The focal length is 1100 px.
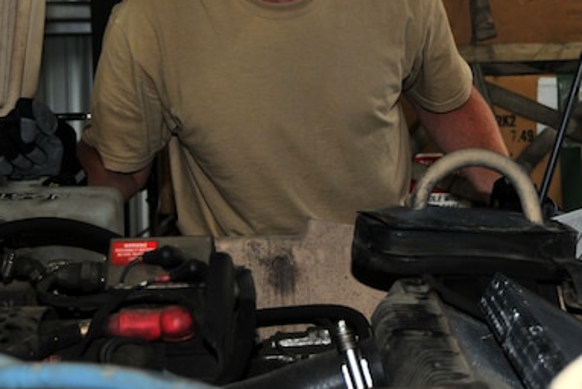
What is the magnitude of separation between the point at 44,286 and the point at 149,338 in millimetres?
379

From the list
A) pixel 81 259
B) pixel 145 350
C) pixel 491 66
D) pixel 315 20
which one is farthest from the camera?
pixel 491 66

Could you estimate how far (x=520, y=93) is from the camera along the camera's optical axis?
4.31 m

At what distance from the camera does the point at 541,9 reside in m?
4.31

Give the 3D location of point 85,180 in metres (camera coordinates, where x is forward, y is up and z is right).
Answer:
(2.68, 0.04, -0.50)

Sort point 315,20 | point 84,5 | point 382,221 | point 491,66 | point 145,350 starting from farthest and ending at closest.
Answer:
point 84,5, point 491,66, point 315,20, point 382,221, point 145,350

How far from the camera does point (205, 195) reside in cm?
275

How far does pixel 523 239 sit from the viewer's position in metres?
1.53

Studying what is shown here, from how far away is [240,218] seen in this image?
2.70 meters

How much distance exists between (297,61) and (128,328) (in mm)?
1363

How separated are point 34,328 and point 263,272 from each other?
50 cm

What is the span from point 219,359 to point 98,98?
149 cm

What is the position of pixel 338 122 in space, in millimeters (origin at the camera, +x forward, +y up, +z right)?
(2600, 171, 112)

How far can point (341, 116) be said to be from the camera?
8.52 ft

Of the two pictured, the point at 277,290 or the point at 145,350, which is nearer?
the point at 145,350

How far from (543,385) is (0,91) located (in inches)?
58.1

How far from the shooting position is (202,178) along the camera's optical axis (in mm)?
2744

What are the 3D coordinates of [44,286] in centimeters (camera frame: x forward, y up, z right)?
(162, -13, -36)

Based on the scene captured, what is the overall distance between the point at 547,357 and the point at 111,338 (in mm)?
493

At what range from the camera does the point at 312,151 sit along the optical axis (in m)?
2.60

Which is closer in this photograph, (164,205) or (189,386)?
(189,386)

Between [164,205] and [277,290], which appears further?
[164,205]

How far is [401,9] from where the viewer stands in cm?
266
